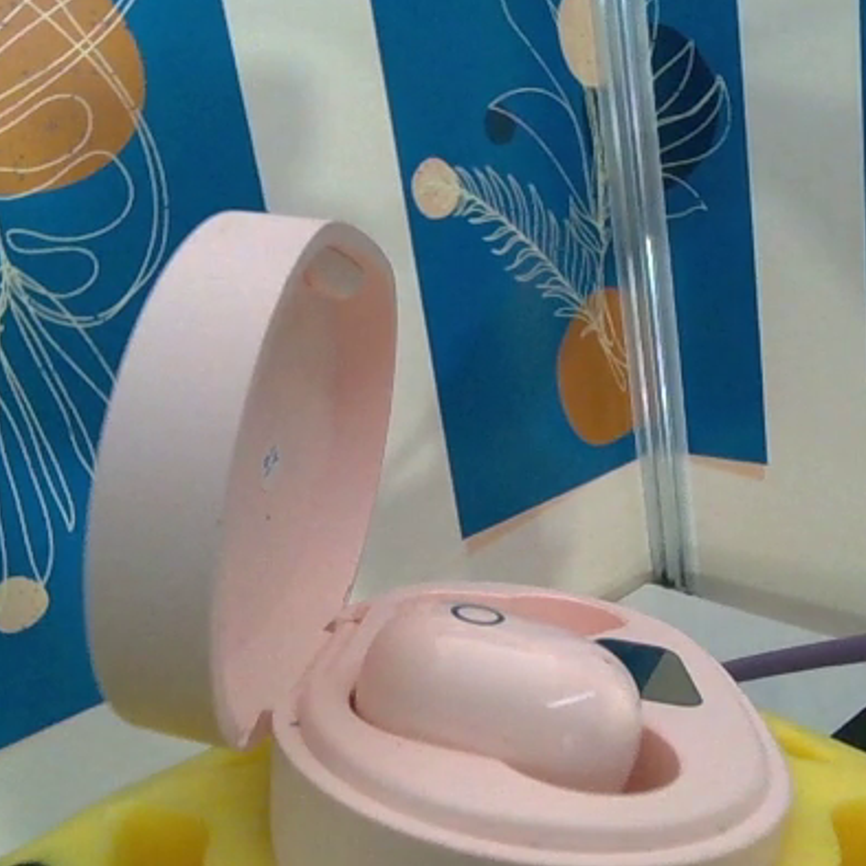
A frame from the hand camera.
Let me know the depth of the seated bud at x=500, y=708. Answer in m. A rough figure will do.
0.06 meters
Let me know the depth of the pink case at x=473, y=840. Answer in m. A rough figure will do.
0.05 meters
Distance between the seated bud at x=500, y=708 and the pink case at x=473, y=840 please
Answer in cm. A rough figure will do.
1 centimeter
